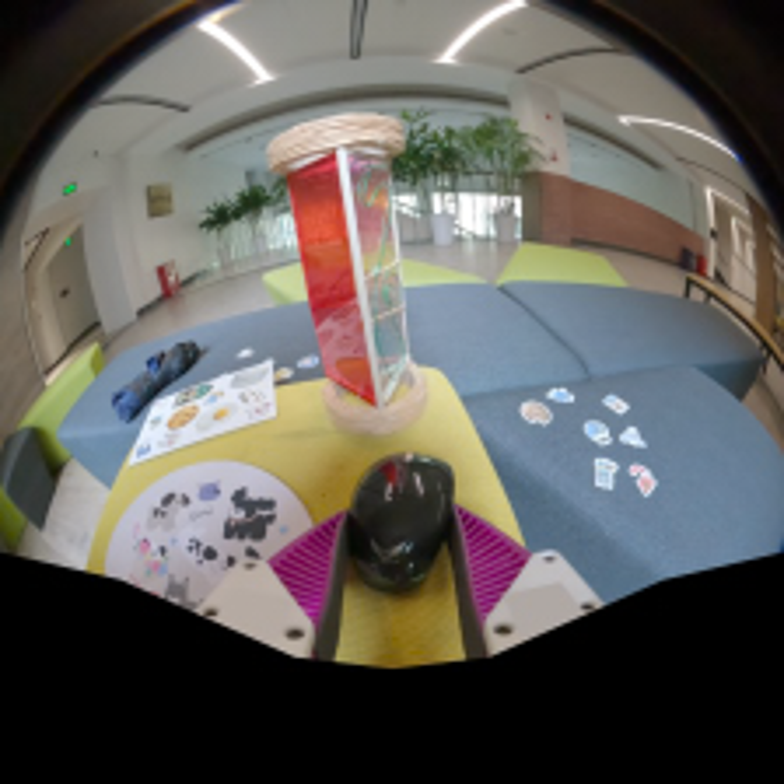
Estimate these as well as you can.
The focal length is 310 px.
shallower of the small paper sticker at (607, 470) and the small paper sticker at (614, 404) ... The small paper sticker at (607, 470).
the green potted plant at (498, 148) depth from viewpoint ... 294.7 centimeters.
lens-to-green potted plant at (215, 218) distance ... 471.1 centimeters.
